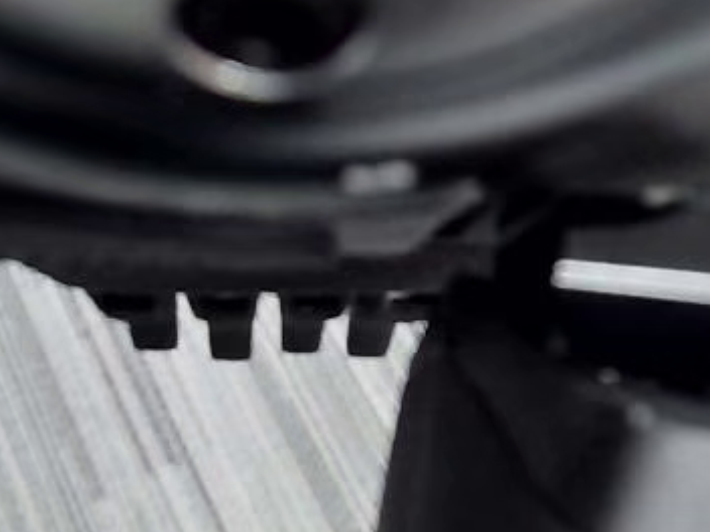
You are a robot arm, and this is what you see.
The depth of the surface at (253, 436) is 55.5 cm.
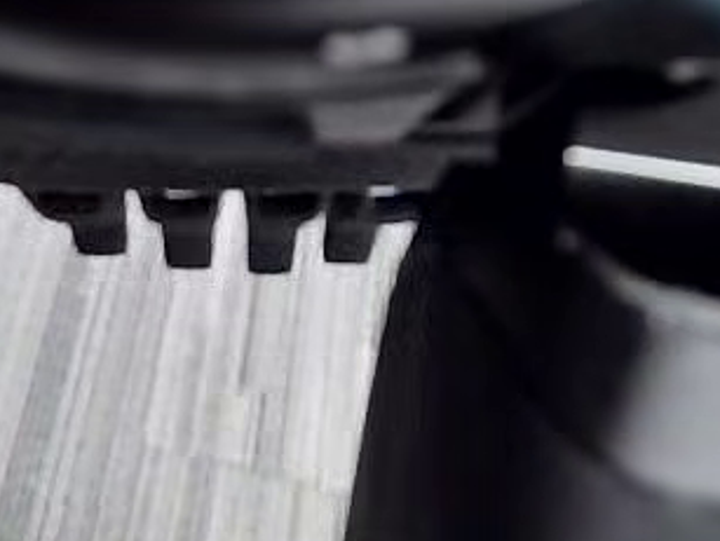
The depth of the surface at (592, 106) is 5.5 cm.
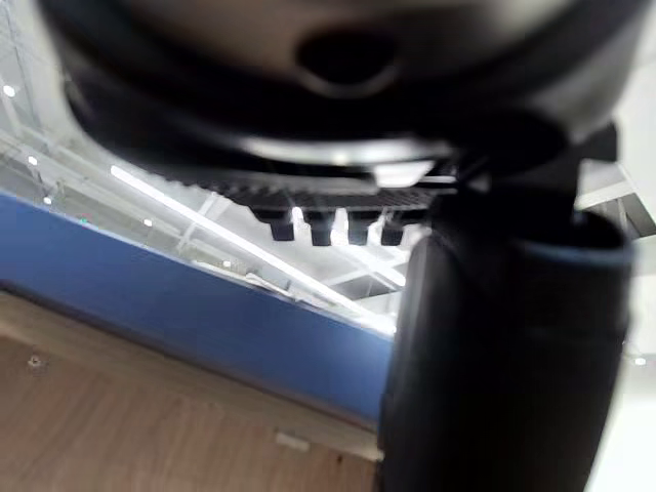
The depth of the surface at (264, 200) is 6.9 cm.
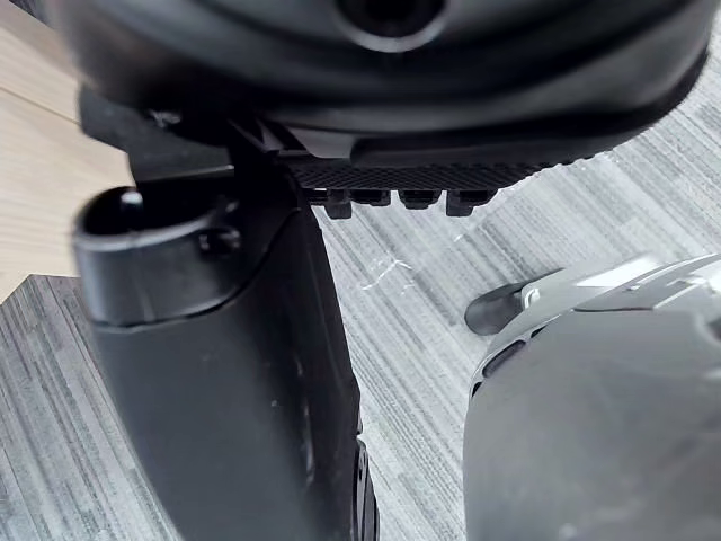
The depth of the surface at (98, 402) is 71.6 cm.
